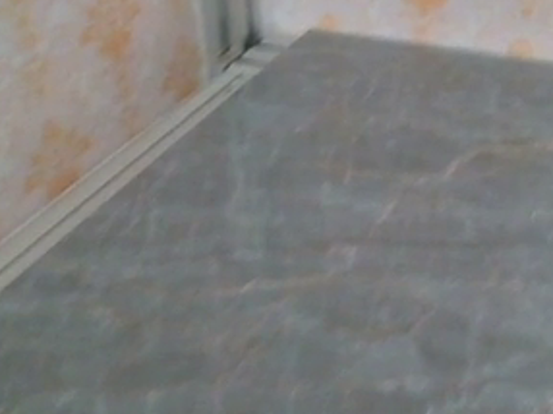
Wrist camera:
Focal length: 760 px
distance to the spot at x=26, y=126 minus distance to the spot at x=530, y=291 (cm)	13
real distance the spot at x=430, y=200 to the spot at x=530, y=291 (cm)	8
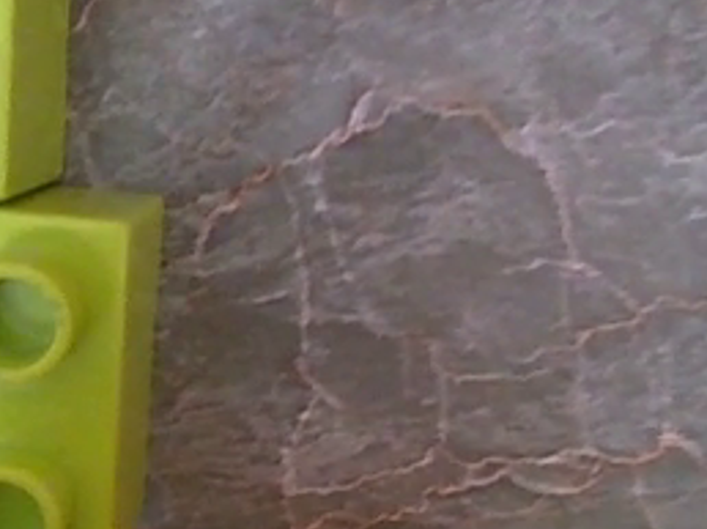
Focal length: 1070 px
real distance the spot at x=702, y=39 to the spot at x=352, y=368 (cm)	4
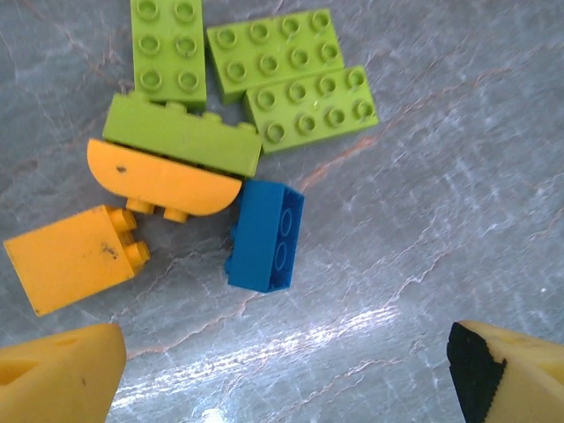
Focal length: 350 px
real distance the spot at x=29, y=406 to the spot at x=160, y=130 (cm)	11
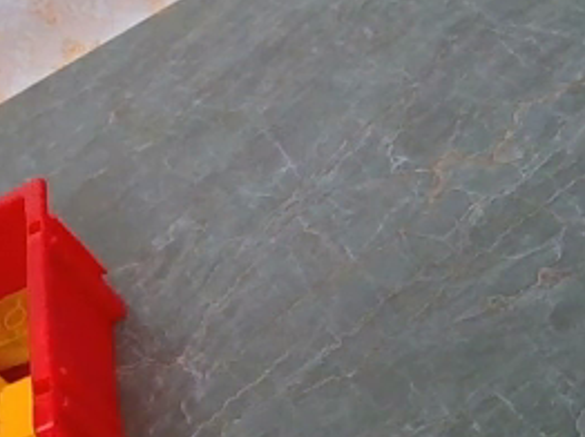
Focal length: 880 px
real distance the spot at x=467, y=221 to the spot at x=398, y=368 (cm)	8
